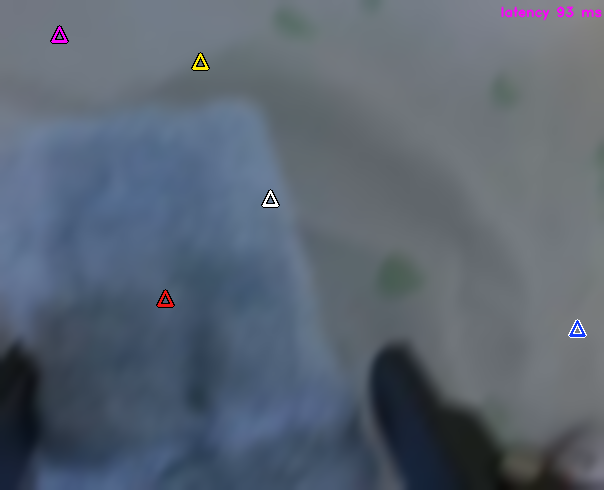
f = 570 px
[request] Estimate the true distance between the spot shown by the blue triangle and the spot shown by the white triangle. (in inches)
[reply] 4.7 in
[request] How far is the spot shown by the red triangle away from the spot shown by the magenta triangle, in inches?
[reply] 2.8 in
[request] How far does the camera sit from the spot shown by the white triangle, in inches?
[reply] 4.1 in
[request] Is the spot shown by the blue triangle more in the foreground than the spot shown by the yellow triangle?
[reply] no
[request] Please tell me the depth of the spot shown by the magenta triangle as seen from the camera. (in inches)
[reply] 4.6 in
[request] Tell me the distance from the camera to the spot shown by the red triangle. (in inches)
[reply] 3.8 in
